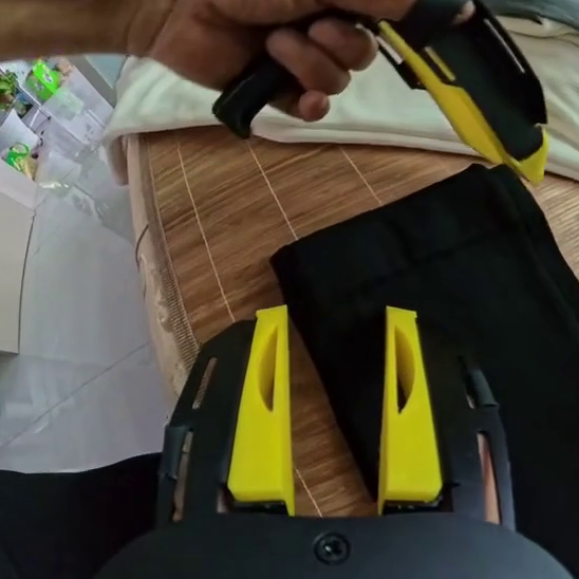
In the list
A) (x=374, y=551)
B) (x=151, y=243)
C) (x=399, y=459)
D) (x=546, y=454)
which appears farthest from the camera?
(x=151, y=243)

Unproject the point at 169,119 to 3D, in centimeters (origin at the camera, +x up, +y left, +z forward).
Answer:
(14.9, 10.9, 23.0)

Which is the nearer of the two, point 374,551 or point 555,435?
point 374,551

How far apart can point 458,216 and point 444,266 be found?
33 millimetres

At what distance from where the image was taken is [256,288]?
0.158 m

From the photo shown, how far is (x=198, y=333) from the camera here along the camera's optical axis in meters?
0.161

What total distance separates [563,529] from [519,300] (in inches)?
5.04

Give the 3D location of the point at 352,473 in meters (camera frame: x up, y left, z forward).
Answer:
(-0.085, -0.027, 0.118)

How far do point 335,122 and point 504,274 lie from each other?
13.8 cm

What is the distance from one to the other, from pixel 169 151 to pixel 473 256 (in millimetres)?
230

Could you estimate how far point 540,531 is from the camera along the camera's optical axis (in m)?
0.076

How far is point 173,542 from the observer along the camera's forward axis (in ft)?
0.138

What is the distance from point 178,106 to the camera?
0.763 ft

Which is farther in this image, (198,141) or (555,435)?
(198,141)

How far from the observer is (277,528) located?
4.3 centimetres

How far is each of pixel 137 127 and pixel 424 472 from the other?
1.063 ft

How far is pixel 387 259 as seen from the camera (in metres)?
0.142

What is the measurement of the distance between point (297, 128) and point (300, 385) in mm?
161

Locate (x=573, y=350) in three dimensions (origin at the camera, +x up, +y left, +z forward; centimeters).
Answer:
(-2.8, -14.5, 10.3)

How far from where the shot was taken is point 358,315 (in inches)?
5.35

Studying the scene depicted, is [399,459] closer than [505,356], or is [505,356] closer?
[399,459]

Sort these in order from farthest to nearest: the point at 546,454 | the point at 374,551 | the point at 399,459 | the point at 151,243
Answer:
the point at 151,243 > the point at 546,454 > the point at 399,459 > the point at 374,551

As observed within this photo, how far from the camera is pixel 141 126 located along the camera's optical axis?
0.241 meters
